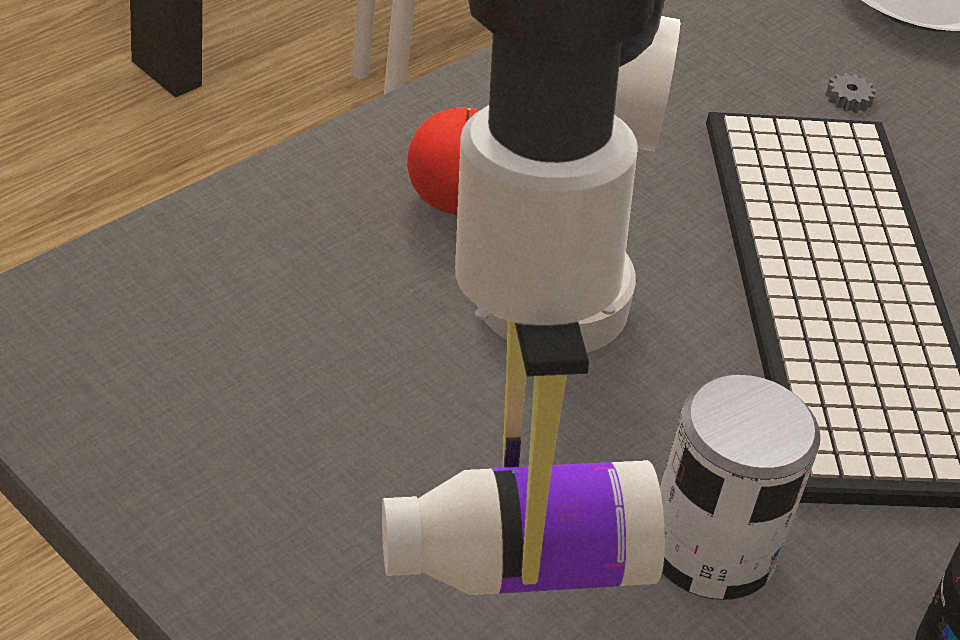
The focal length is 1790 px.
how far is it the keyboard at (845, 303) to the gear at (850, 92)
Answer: 245 mm
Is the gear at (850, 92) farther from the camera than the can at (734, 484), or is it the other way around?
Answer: the gear
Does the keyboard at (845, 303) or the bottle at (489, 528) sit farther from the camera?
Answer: the keyboard
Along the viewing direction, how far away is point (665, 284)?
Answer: 1176 mm
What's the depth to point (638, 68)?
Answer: 985 mm
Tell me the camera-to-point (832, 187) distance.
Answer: 1245 mm
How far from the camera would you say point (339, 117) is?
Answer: 1263 mm
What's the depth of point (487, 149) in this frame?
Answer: 581 mm
